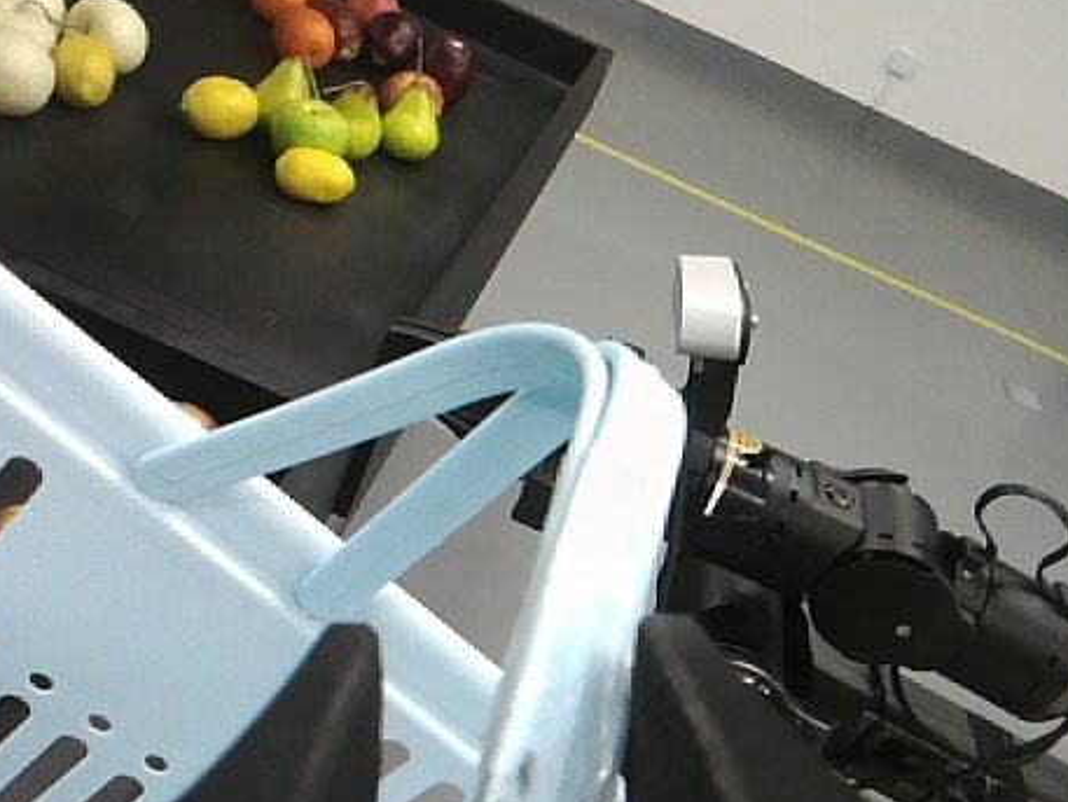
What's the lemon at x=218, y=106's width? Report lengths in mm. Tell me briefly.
Roughly 78 mm.
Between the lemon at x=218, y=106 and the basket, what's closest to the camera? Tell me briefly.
Pretty sure it's the basket.
